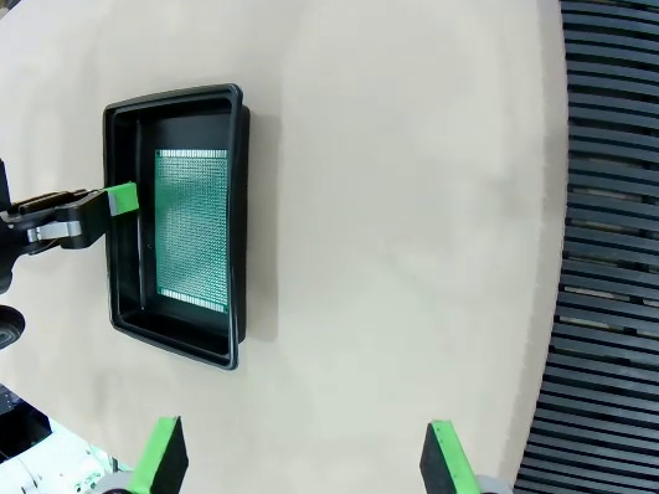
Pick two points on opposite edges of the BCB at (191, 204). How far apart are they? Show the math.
Actual size ≈ 11.9 cm
Opposite edges: (191, 149), (191, 303)
Size in pixels = 303 - 149 = 154 px
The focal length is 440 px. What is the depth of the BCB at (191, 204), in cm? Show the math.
Distance = focal length · actual size / size in pixels = 440 · 11.9 / 154 = 34.0 cm
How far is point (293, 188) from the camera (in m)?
0.274
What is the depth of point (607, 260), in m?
0.173
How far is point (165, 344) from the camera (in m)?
0.326
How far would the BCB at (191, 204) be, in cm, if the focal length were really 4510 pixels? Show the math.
Distance = focal length · actual size / size in pixels = 4510 · 11.9 / 154 = 348.5 cm
